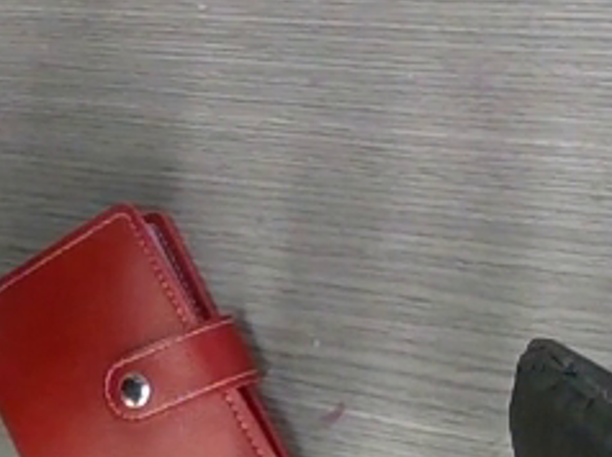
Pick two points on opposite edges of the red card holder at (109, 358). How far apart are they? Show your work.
Real size ≈ 7.8 cm
Edges: (20, 455), (243, 344)
Size in pixels = √((243 − 20)² + (455 − 344)²) = 249 px
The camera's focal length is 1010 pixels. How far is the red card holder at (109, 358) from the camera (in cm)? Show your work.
Depth = focal length × real size ÷ size in pixels = 1010 × 7.8 ÷ 249 = 31.6 cm
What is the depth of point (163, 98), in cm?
31.9
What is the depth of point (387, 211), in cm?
29.6
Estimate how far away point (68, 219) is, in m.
0.327
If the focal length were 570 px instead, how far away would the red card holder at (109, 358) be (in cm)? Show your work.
Depth = focal length × real size ÷ size in pixels = 570 × 7.8 ÷ 249 = 17.9 cm
